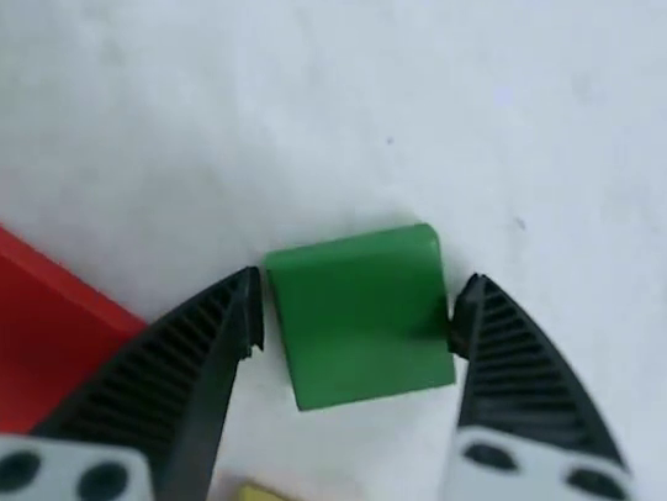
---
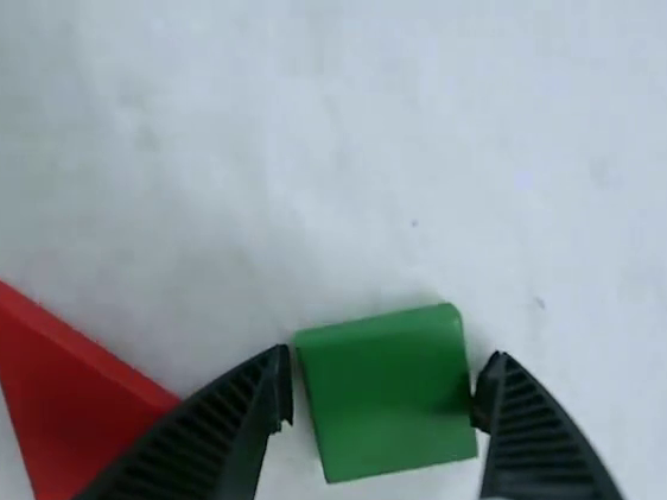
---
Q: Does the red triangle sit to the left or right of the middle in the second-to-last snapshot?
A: left
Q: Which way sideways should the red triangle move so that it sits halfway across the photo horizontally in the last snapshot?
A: right
